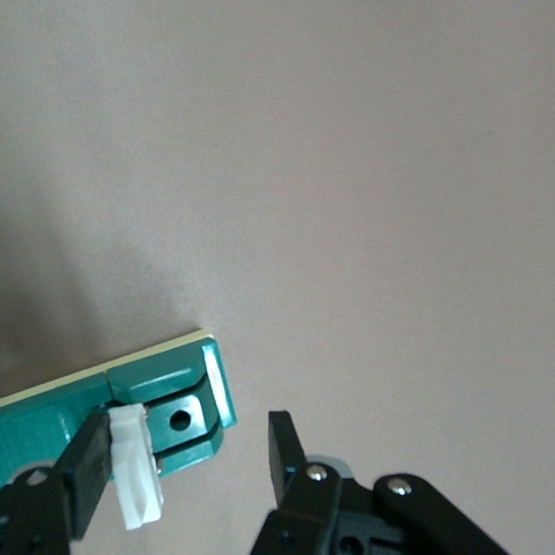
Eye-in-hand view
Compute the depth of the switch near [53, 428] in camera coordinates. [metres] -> 0.182 m
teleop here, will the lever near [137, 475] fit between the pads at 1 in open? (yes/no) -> yes
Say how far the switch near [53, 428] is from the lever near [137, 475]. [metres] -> 0.058 m
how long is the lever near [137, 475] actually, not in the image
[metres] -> 0.038 m
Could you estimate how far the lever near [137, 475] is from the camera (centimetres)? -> 14.2 cm
